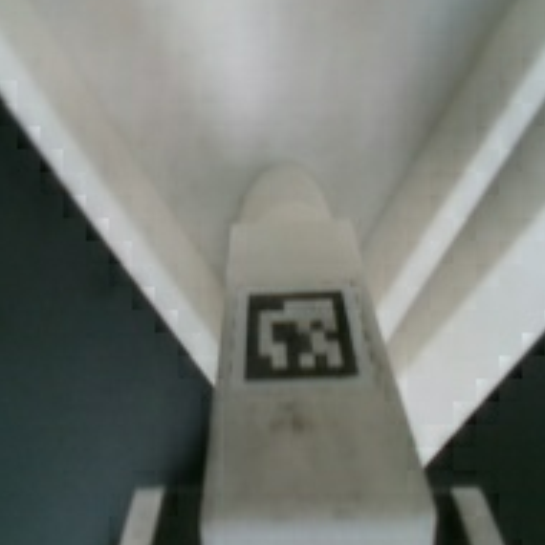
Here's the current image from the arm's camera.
Q1. Quick one: the spot at (96, 173) or the spot at (202, 256), which is farther out from the camera?
A1. The spot at (202, 256).

Q2. Could you check if the spot at (104, 334) is closer to the camera than 120 mm? Return a boolean.
A2. False

Q3. please estimate depth for the spot at (291, 185)
In millimetres, please. A rough figure will do.
A3. Roughly 142 mm.

Q4. If you measured straight from the spot at (96, 173) to the spot at (104, 334) with a ruler, what would you get? In millimetres, please. A rough figure will do.
A4. Roughly 47 mm.

Q5. The spot at (55, 12) or the spot at (162, 405), which one's closer?
A5. The spot at (55, 12).

